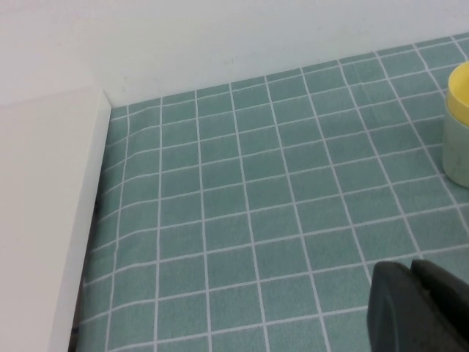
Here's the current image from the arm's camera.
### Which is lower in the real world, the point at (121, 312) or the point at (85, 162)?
The point at (121, 312)

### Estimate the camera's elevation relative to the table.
37.8 centimeters

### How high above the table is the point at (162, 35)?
9.1 centimeters

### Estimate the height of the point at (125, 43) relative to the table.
9.2 centimeters

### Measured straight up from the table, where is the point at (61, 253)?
3.3 centimeters

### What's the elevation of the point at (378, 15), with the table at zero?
5.0 centimeters

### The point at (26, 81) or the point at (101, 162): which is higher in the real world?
The point at (26, 81)

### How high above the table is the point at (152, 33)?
9.6 centimeters

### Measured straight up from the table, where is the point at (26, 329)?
3.3 centimeters

